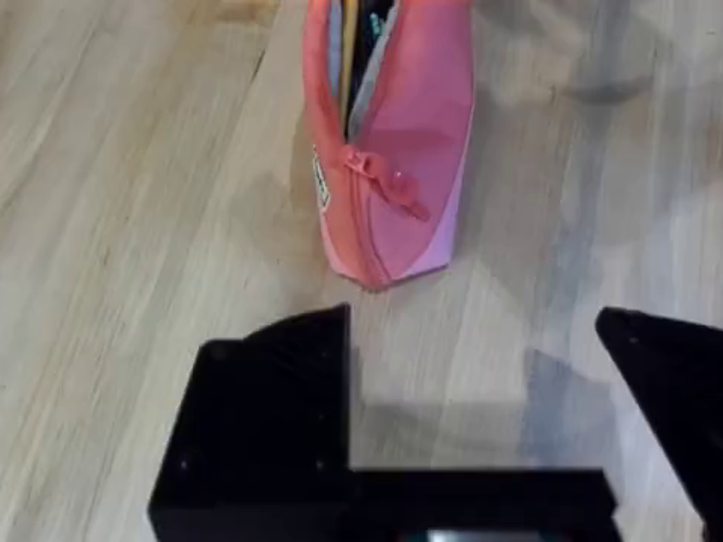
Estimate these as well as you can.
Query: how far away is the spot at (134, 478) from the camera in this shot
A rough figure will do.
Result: 32 cm
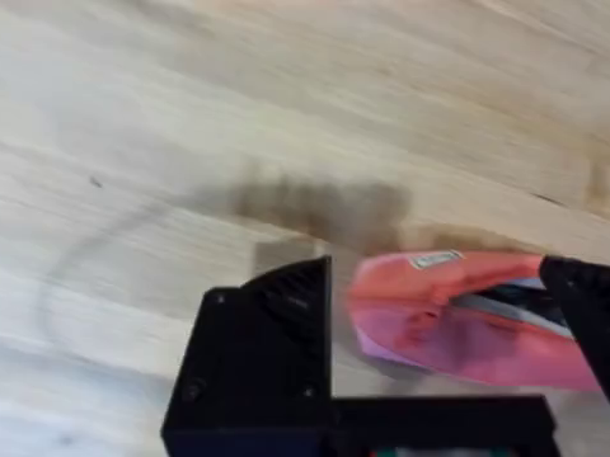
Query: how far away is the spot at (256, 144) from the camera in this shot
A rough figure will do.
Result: 37 cm
